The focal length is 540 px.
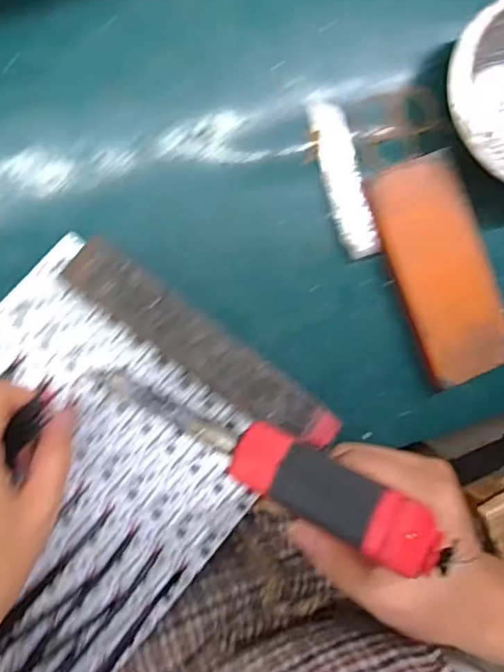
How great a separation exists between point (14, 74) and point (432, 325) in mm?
303

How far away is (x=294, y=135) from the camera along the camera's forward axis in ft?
1.132

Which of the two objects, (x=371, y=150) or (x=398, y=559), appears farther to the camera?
(x=371, y=150)

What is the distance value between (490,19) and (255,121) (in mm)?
162

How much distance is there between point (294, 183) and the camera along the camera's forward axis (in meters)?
0.348

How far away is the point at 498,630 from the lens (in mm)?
289

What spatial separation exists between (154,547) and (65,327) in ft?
0.478

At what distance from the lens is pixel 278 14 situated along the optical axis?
340mm

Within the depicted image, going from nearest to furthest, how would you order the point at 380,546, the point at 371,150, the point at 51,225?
the point at 380,546
the point at 51,225
the point at 371,150

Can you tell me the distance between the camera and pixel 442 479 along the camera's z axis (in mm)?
278

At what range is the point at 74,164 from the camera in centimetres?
31.7

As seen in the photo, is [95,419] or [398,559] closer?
[398,559]

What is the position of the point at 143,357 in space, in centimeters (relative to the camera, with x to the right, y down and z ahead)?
(-6.7, 1.3, 33.4)

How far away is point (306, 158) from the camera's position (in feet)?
1.141

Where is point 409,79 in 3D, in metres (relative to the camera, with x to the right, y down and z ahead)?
(0.109, -0.177, 0.358)

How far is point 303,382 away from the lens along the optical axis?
0.361m

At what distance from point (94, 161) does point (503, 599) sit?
335mm

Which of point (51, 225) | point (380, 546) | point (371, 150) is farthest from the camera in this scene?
point (371, 150)

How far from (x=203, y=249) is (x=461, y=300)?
0.568 feet

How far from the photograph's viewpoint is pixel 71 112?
317mm

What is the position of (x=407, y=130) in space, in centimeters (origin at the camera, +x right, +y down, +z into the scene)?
(10.7, -14.2, 36.0)

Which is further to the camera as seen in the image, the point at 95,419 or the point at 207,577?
the point at 207,577

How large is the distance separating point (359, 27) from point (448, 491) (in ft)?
0.975
